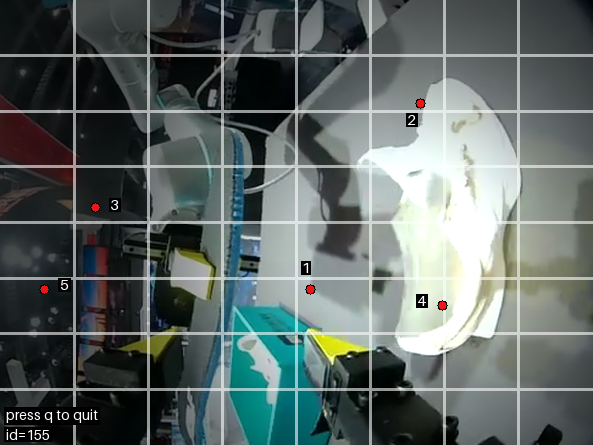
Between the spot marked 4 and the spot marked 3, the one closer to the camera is the spot marked 4.
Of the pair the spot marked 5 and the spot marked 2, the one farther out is the spot marked 5.
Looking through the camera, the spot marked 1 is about 59.5 cm away.
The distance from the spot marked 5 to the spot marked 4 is 649.6 cm.
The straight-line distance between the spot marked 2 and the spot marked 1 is 45.7 cm.
